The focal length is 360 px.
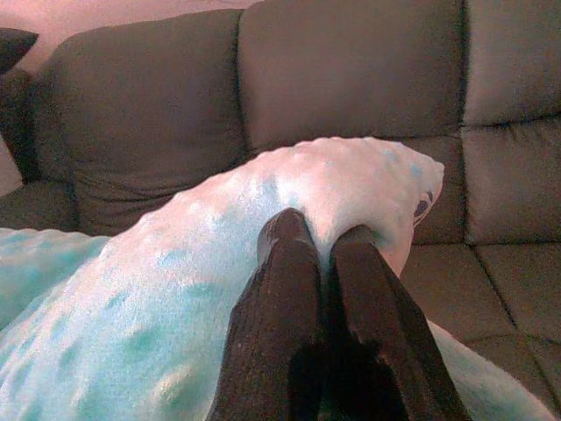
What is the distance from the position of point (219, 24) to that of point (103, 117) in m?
0.370

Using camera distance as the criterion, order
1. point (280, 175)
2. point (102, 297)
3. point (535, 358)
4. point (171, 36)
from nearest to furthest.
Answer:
point (102, 297) < point (280, 175) < point (535, 358) < point (171, 36)

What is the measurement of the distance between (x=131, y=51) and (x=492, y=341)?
3.206 ft

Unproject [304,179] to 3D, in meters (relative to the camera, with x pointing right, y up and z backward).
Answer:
(0.007, 0.010, -0.118)

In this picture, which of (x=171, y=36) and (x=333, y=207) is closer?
(x=333, y=207)

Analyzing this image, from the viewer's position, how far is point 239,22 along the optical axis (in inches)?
34.14

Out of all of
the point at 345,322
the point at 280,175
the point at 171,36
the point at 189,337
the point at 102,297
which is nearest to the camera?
the point at 345,322

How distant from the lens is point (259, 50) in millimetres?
843

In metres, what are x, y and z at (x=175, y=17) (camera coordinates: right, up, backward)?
(-0.270, 0.480, -0.890)

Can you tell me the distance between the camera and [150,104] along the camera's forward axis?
0.872 meters

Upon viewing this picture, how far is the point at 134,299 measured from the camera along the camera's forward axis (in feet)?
0.316

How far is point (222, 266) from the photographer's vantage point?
0.102 m

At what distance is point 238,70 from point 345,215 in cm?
86.2

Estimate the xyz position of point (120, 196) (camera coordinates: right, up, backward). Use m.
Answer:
(-0.428, 0.032, -0.934)

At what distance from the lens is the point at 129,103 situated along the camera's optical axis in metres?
0.878

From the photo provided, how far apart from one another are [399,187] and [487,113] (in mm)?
805

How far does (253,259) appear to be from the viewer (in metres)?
0.105

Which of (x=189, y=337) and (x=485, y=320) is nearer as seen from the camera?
(x=189, y=337)

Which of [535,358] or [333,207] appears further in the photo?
[535,358]

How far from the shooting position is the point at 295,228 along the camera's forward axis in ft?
0.291

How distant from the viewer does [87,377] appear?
0.271 ft

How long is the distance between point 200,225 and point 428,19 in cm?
82.9

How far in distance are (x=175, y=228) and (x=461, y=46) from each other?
84.6 cm
